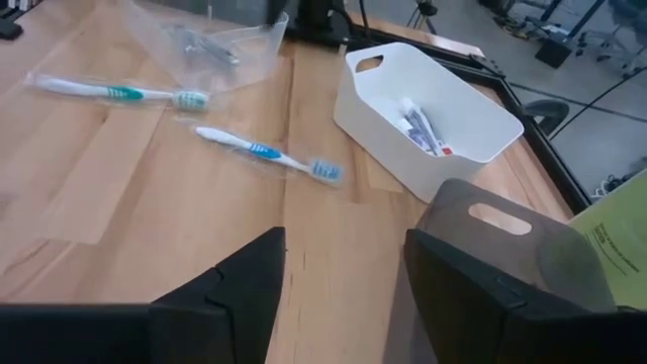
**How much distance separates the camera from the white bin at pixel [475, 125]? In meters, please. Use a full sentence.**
Looking through the camera, the white bin at pixel [475, 125] is about 0.415m away.

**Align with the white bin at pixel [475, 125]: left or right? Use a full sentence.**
The white bin at pixel [475, 125] is positioned to the gripper's right.

